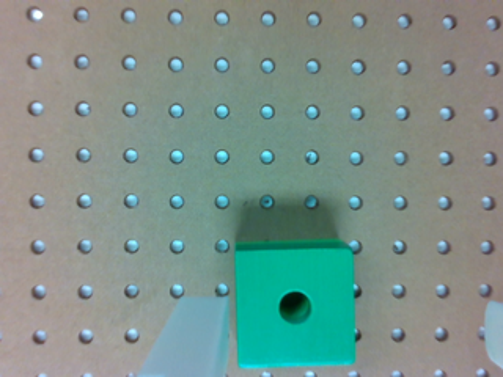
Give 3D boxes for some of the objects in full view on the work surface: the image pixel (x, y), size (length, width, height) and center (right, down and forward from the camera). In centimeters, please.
green block: [294, 299]; [6.2, 5.8, 3.2]; [2.2, 5.8, 26.0] cm

